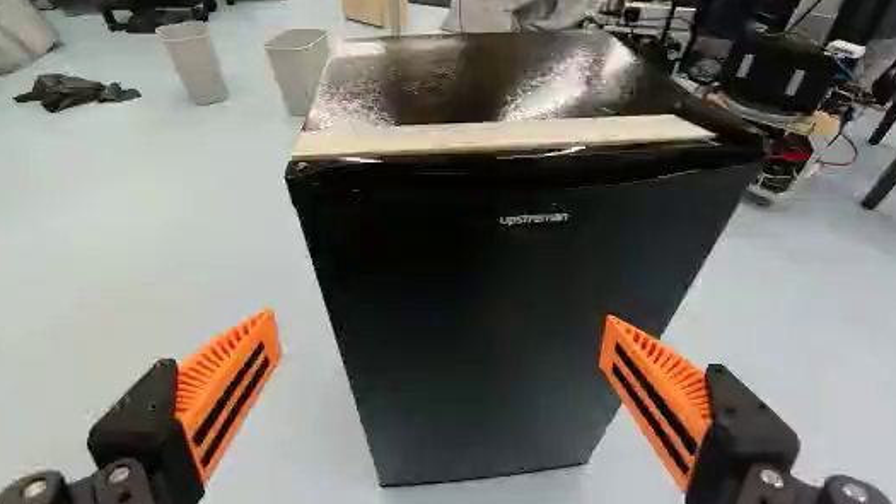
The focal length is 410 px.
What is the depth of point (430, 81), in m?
0.54
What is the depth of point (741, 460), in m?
0.11
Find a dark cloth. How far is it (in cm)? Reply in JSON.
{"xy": [77, 94], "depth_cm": 241.3}
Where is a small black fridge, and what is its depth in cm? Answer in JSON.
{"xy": [514, 303], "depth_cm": 51.1}
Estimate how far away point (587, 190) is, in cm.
40.6
